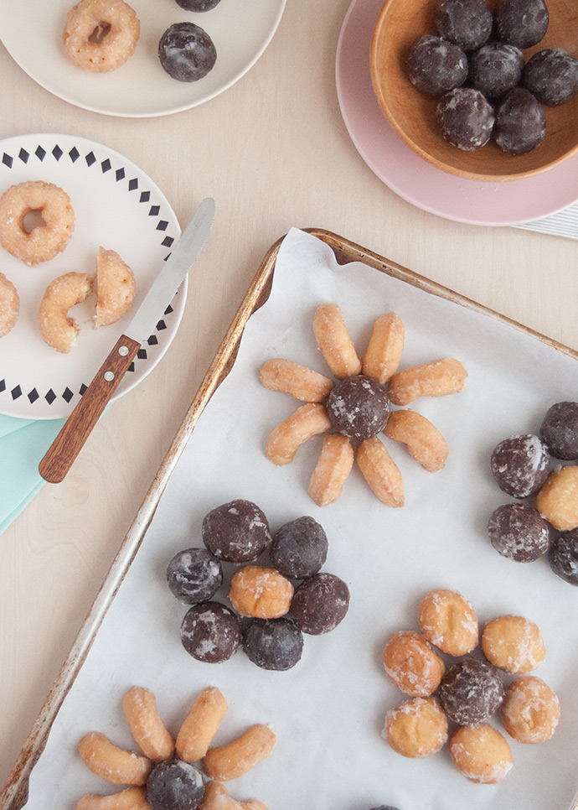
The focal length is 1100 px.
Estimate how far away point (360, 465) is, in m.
0.69
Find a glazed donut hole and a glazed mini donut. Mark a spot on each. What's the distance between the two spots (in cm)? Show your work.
Glazed donut hole: pixel (448, 621), depth ≈ 67.1 cm
Glazed mini donut: pixel (112, 288), depth ≈ 67.9 cm
Difference across the image ≈ 28.9 cm
Depth difference = 67.9 − 67.1 = 0.8 cm
Distance = √(difference across the image² + depth difference²) = √(28.9² + 0.8²) = 28.9 cm
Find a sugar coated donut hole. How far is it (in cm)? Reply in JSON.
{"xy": [412, 664], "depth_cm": 66.2}
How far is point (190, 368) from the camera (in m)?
0.71
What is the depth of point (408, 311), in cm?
70.5
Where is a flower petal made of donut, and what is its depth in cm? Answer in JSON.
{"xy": [427, 381], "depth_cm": 68.5}
